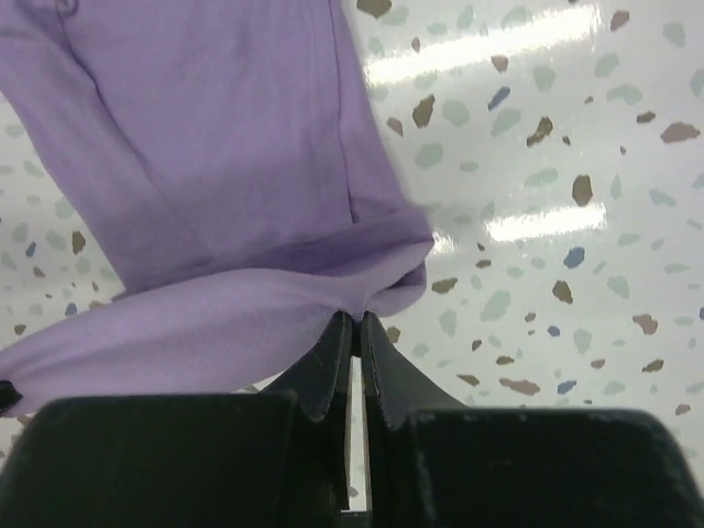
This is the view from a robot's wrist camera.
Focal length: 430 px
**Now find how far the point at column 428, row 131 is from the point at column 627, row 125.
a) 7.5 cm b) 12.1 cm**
b

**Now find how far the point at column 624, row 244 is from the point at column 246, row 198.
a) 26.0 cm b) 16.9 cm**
a

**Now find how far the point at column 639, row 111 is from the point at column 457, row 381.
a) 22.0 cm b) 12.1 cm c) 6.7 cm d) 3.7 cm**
a

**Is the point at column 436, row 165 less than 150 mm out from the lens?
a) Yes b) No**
b

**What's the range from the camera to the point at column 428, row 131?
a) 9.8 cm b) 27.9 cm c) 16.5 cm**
b

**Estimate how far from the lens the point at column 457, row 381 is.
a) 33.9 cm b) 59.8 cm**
a

